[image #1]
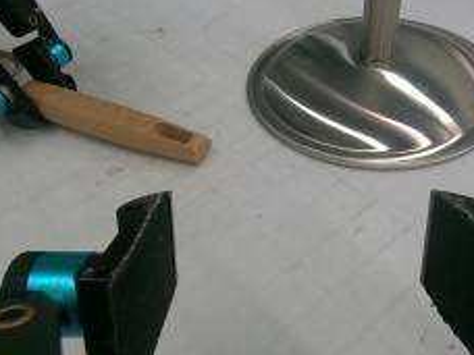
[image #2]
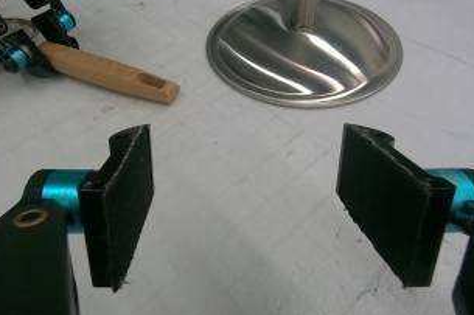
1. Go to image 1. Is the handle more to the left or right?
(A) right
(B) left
B
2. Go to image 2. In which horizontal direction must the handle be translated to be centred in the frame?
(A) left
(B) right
B
